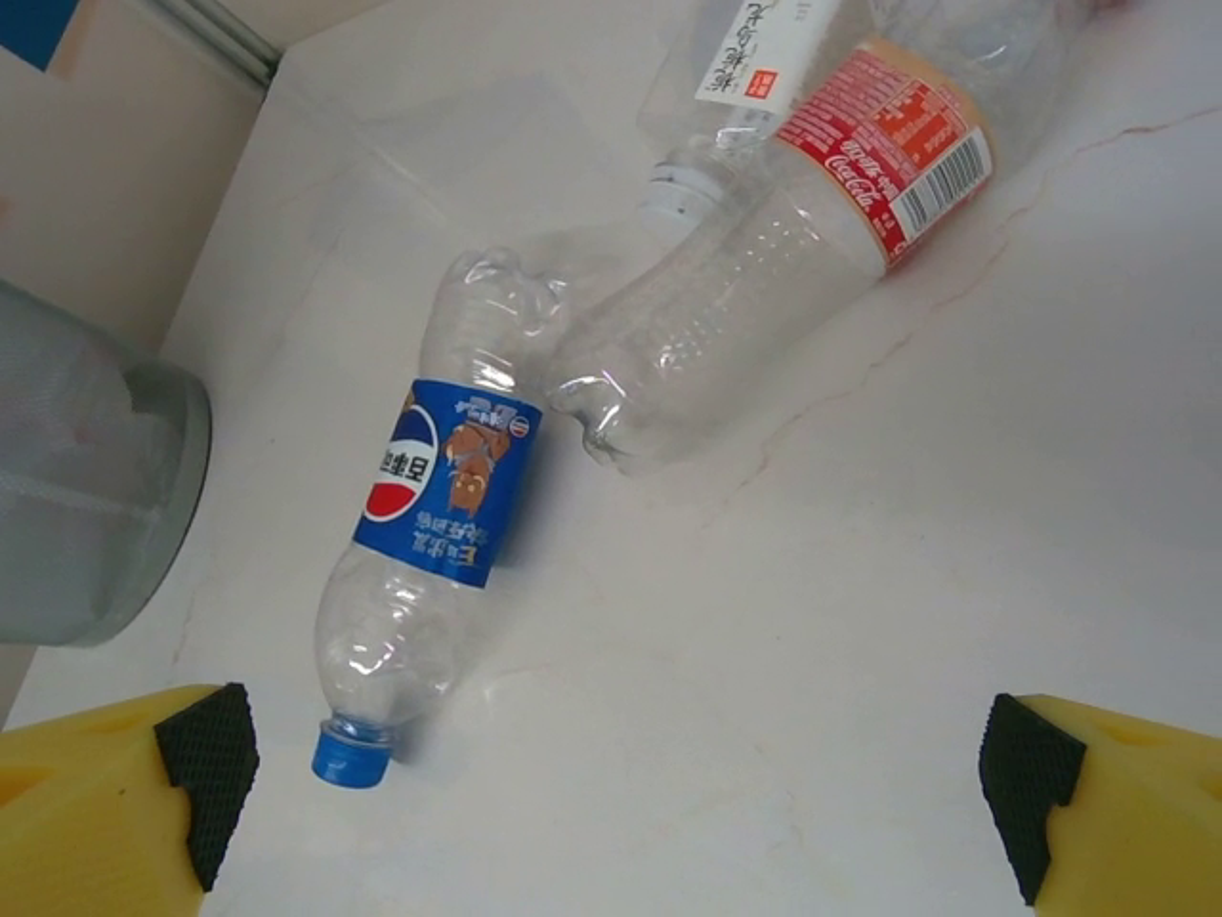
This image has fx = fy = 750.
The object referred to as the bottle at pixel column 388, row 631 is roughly 22.6 centimeters long.
